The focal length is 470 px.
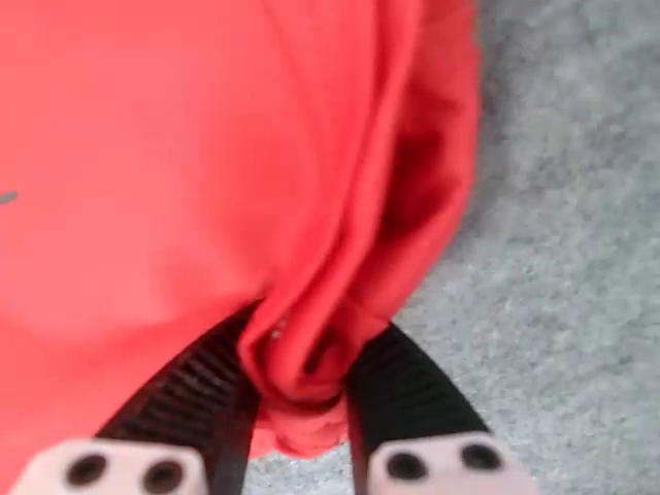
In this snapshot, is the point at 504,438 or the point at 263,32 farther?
the point at 504,438

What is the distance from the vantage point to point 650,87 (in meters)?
0.089

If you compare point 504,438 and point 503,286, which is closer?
point 503,286

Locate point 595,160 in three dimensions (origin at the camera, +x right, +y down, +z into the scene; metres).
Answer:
(0.056, -0.017, 0.098)

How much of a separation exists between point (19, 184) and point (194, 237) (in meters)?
0.038

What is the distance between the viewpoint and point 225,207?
0.102m

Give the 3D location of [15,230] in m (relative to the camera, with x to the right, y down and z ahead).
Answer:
(-0.070, -0.003, 0.107)

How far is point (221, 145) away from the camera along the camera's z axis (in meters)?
0.095

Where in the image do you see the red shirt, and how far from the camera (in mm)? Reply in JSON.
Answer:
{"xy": [156, 155], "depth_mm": 96}

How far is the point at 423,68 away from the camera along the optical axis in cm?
8.3

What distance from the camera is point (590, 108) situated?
9.2cm

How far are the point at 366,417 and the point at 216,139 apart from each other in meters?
0.061

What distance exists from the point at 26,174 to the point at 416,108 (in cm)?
8.1

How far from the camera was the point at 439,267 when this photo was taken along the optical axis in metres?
0.113

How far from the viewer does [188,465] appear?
0.072m

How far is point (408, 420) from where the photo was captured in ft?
0.283

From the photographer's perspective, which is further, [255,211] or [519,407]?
[519,407]

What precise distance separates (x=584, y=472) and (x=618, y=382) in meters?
0.048
